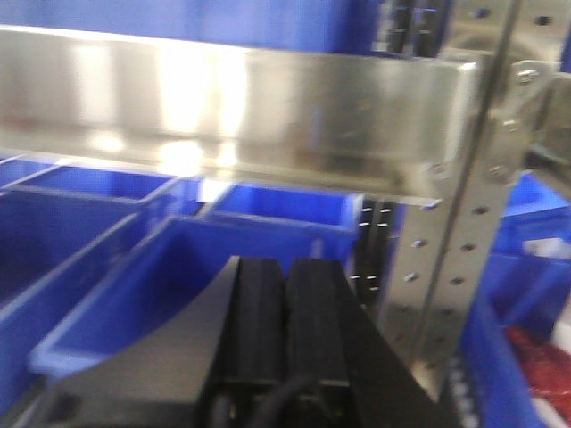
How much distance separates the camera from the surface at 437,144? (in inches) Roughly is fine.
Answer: 14
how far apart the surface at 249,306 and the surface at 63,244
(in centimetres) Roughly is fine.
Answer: 97
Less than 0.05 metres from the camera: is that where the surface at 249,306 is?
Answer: nope
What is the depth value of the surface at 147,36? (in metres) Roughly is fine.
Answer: 0.34
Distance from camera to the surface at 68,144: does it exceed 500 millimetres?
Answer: nope
